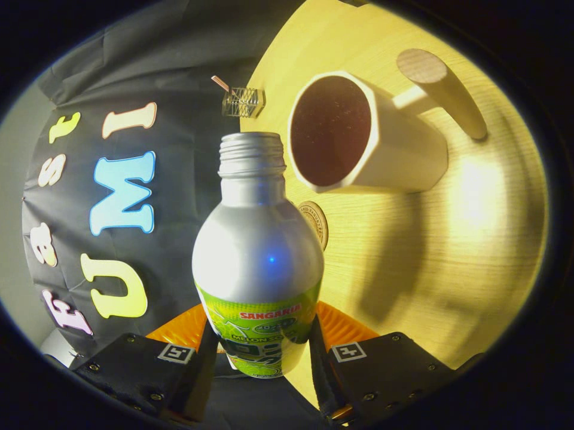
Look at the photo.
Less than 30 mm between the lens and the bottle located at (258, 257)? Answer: No.
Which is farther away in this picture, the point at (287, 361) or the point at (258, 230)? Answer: The point at (287, 361).
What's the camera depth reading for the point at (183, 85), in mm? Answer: Around 655 mm.
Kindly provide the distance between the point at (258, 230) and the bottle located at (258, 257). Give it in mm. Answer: Around 12 mm.
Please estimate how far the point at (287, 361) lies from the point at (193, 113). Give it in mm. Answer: Around 921 mm.
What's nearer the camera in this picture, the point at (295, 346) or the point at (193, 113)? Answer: The point at (295, 346).
